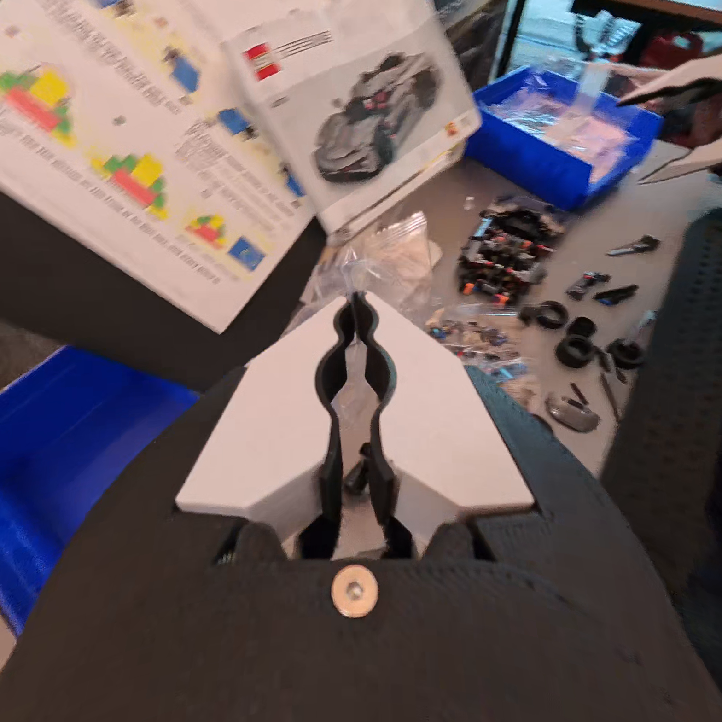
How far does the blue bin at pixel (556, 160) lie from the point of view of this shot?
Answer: Roughly 59.9 cm
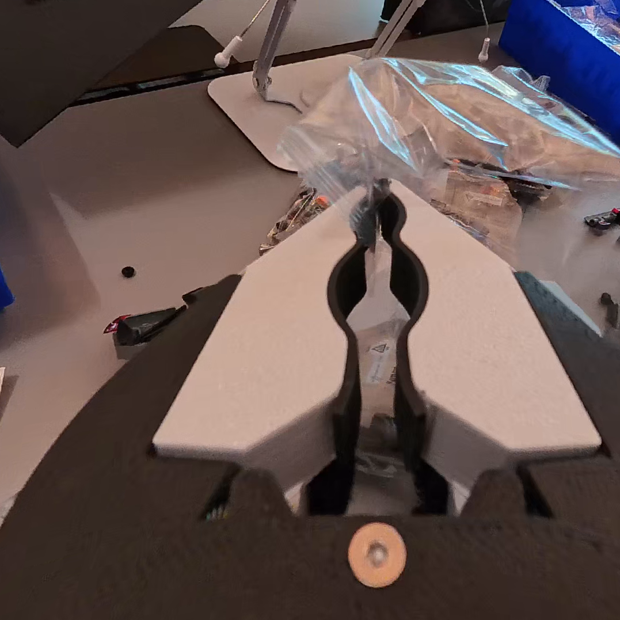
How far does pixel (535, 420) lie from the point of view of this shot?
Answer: Roughly 6.6 cm
